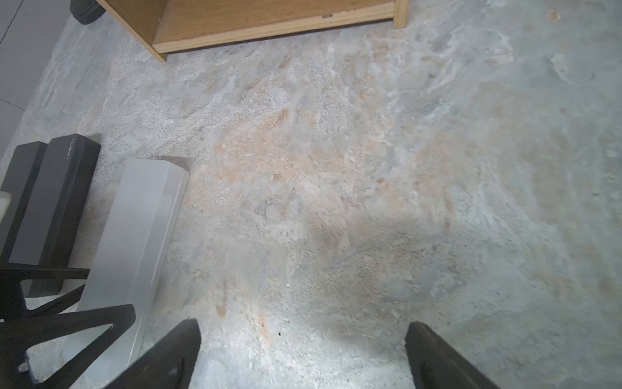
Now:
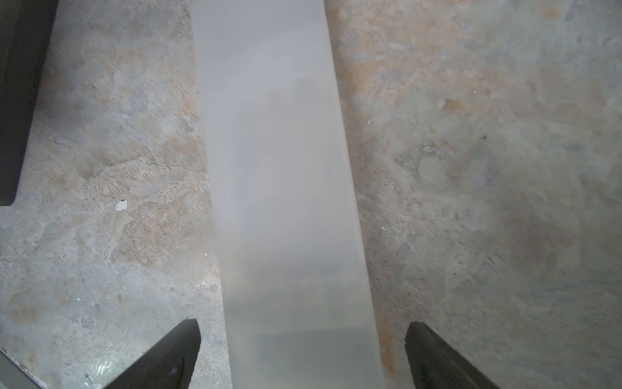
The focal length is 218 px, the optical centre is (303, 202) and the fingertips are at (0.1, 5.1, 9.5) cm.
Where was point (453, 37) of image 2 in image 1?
[273, 144]
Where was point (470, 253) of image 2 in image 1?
[296, 253]
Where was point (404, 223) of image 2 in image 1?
[262, 245]
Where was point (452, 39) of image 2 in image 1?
[272, 145]
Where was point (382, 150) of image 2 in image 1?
[248, 208]
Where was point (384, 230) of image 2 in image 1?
[253, 252]
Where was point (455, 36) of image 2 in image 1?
[274, 143]
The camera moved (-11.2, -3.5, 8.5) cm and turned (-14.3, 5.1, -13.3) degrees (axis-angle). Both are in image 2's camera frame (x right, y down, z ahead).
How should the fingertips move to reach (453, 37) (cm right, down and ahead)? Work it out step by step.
Same point in image 1: (273, 144)
Lens distortion: small
Without the rotation = (273, 144) rotated by (14.3, -5.1, 13.3) degrees = (271, 70)
Parallax in x = 271 - 453 = -182 px
Pixels from centre = 271 - 303 = -32 px
Depth = (focal length * move right - pixels from centre * move ahead) / parallax = (218 * (-11.2) - (-32) * 8.5) / (-182) = (-2441.6 - (-272)) / (-182) = -2169.6 / (-182) = 11.9 cm
Right of the camera ≈ 8.3 cm
Down from the camera ≈ -8.4 cm
Offset = (right, down, depth) - fingertips = (8.3, -8.4, 11.9) - (0.1, 5.1, 9.5) = (8.2, -13.5, 2.4) cm
Between the fingers? no
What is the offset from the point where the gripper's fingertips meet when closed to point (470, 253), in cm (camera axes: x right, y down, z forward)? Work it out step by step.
Same point in image 1: (296, 253)
Lens distortion: small
Without the rotation = (296, 253) rotated by (14.3, -5.1, 13.3) degrees = (272, 193)
Parallax in x = 272 - 470 = -198 px
Pixels from centre = 272 - 303 = -31 px
Depth = (focal length * move right - pixels from centre * move ahead) / parallax = (218 * (-11.2) - (-31) * 8.5) / (-198) = (-2441.6 - (-263.5)) / (-198) = -2178.1 / (-198) = 11.0 cm
Right of the camera ≈ 8.5 cm
Down from the camera ≈ 2.4 cm
Offset = (right, down, depth) - fingertips = (8.5, 2.4, 11.0) - (0.1, 5.1, 9.5) = (8.4, -2.7, 1.5) cm
Between the fingers? no
